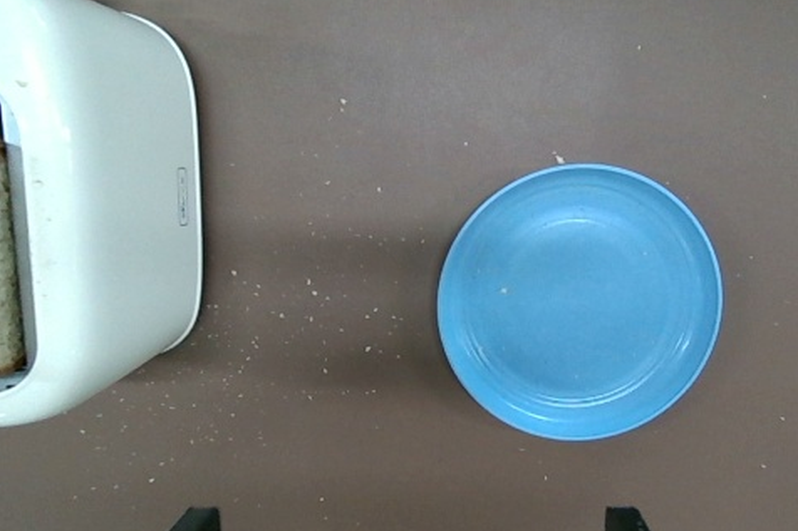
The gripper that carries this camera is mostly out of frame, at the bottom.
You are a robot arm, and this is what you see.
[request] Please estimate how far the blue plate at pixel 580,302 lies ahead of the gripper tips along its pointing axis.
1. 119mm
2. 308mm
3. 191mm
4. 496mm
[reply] 2
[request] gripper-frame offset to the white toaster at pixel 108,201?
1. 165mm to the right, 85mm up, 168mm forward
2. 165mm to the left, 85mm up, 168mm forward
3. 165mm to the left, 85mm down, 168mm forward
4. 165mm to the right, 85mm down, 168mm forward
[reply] 2
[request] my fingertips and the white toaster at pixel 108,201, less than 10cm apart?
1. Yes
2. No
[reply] 2
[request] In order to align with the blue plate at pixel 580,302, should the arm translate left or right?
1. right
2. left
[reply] 1
